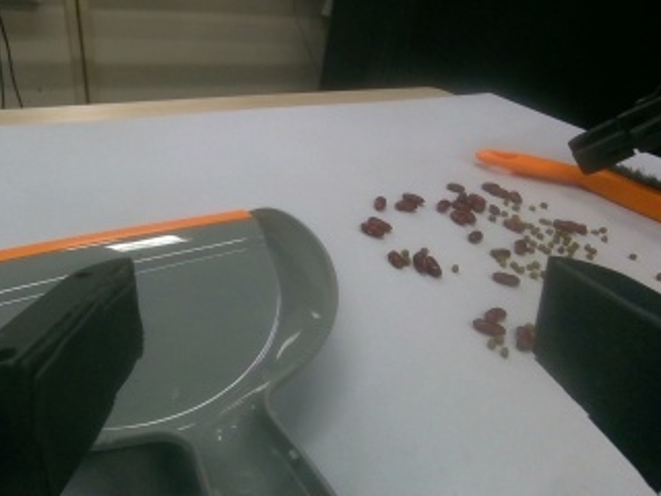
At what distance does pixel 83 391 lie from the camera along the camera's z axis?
0.066 m

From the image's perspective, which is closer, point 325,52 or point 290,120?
point 290,120

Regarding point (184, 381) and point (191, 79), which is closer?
point (184, 381)

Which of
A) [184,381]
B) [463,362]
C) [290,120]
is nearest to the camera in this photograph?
[184,381]

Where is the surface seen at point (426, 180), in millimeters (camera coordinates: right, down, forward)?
(80, -57, 386)

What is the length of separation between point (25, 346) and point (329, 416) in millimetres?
136

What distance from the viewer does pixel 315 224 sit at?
294 mm

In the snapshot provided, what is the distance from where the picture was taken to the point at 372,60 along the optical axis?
1492 mm

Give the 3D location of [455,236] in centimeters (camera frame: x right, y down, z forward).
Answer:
(8.4, -0.8, 31.4)

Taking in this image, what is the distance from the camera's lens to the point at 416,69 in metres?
1.391

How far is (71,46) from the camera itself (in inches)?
47.70

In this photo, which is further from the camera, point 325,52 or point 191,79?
point 325,52

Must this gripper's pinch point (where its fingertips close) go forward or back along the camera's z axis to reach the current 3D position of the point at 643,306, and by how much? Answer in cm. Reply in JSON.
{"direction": "back", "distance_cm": 4.1}

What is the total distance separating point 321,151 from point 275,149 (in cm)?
4.1

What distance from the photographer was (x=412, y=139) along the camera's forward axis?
0.464 metres

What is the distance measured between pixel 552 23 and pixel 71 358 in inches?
46.06

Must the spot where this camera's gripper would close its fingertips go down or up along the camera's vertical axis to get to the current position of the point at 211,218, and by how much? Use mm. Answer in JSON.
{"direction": "up", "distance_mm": 26}

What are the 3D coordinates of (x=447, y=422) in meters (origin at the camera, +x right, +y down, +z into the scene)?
(0.047, 0.071, 0.186)

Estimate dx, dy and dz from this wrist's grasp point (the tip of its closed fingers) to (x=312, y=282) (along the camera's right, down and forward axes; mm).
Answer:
(-10, 10, 121)

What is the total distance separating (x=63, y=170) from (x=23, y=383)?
282mm

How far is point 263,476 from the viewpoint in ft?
0.491

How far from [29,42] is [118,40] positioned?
24.4 centimetres

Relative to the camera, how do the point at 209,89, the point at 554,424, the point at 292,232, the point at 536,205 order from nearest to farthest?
1. the point at 554,424
2. the point at 292,232
3. the point at 536,205
4. the point at 209,89

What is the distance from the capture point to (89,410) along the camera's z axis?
68mm

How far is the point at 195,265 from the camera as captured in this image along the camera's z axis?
9.02 inches

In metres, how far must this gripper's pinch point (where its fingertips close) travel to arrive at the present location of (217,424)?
0.084

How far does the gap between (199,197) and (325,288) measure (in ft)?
0.386
